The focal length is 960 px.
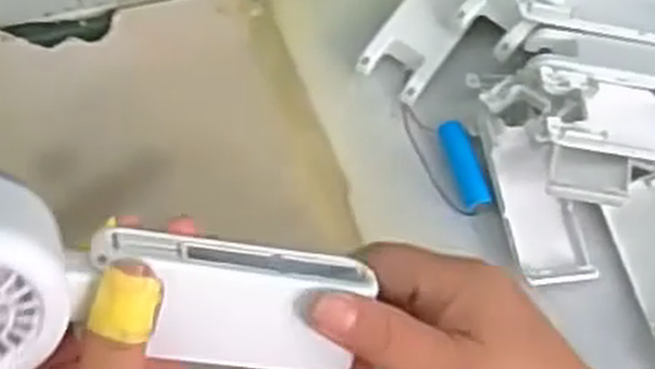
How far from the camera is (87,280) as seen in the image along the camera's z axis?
12.55 inches

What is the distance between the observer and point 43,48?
20.60 inches

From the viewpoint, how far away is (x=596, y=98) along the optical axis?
0.483 m

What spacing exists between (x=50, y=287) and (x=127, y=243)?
35 millimetres

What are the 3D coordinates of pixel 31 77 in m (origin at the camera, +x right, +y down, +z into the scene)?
(-0.160, -0.058, 0.514)

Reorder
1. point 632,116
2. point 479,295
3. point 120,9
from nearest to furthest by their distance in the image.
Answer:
point 479,295 < point 632,116 < point 120,9

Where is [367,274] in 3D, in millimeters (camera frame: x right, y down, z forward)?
(15, 34, 360)

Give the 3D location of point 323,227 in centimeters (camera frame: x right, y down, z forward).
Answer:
(-0.2, 2.2, 49.1)

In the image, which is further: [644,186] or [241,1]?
[241,1]

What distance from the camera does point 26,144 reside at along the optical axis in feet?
1.635

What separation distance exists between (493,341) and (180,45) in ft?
0.914

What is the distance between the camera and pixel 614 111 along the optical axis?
0.482m

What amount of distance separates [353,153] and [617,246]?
143 millimetres

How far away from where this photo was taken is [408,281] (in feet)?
1.188

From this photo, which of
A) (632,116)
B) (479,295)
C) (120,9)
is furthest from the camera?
(120,9)

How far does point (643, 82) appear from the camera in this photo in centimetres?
49.0

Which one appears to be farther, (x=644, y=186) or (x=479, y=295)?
(x=644, y=186)

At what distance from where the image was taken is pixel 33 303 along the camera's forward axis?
300 millimetres

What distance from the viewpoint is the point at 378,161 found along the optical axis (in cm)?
50.8

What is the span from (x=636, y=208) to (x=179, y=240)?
26.5 cm

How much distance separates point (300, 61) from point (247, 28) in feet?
0.124

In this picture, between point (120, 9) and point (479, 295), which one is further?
point (120, 9)

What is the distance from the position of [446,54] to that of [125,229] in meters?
0.250
